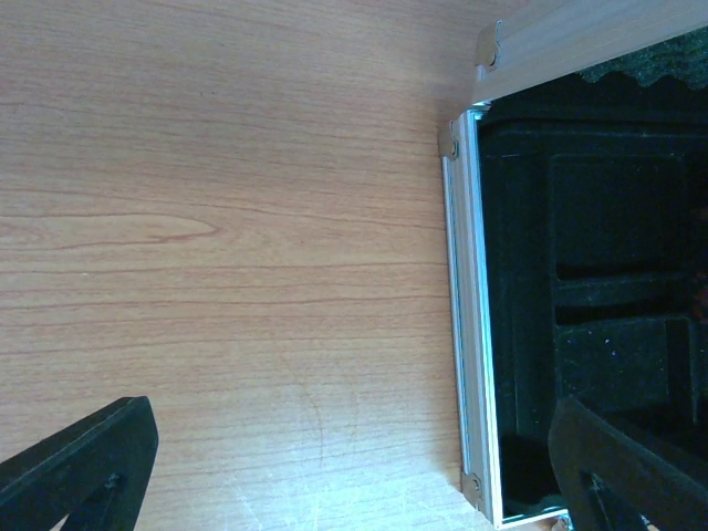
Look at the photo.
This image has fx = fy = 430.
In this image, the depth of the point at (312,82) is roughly 0.219 metres.
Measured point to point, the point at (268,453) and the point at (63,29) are 0.216 metres apart.
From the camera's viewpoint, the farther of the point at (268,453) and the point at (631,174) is the point at (631,174).
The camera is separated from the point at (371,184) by 0.227 metres.
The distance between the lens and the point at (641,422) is 0.265 metres.
